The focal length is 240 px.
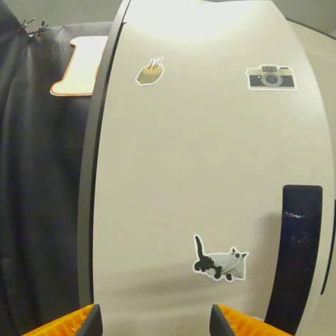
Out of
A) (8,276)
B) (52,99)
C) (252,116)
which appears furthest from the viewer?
(52,99)

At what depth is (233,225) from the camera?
18.7cm

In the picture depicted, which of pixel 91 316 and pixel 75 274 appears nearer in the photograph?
pixel 91 316

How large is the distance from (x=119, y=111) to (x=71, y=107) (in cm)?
45.6

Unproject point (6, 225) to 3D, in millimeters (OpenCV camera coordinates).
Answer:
(-443, 157, 507)

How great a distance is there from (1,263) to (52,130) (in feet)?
1.482

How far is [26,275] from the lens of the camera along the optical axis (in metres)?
0.508

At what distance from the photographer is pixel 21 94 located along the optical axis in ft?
1.977

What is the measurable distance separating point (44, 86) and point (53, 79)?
0.039 meters

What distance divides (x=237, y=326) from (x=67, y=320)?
0.097 m

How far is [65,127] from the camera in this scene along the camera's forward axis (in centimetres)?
61.8

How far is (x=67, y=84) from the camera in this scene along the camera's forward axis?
621 millimetres

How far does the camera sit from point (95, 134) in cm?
25.3

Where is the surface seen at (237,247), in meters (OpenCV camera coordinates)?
(0.061, 0.075, 0.182)

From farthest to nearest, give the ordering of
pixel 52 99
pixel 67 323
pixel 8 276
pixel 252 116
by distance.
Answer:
pixel 52 99 > pixel 8 276 > pixel 252 116 > pixel 67 323

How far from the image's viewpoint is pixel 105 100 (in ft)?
0.857

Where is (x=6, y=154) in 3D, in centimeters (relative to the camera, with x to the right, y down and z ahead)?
(-45.6, -6.5, 54.7)

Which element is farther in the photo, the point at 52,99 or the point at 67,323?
the point at 52,99

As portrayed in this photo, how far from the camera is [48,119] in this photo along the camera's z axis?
0.612 m

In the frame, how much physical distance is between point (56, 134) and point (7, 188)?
22.2cm

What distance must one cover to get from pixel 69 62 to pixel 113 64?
49.0 centimetres

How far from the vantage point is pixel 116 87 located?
0.263 meters

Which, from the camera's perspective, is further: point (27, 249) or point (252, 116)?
point (27, 249)
